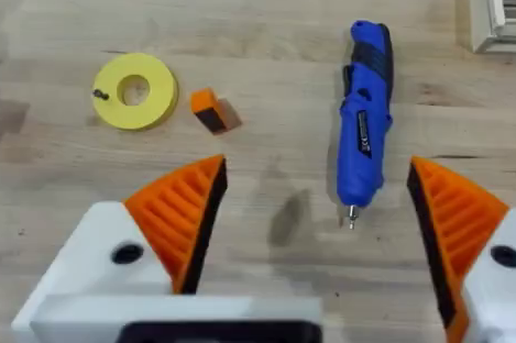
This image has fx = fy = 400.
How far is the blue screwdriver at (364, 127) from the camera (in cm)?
43.5
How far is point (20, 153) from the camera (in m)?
0.444
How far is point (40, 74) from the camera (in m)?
0.464
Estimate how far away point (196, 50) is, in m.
0.471
